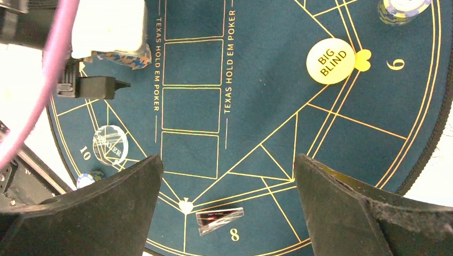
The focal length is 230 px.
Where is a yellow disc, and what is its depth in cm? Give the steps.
Pixel: (330, 58)
Edge pixels: (306, 61), (354, 61)
Apparent span = 354 - 306 = 48 px
True span ≈ 5.0 cm
Distance from the camera = focal length · true span / apparent span = 230 · 5.0 / 48 = 24.0 cm
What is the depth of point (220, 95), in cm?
30.5
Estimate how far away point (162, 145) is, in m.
0.338
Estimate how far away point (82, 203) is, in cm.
7.2
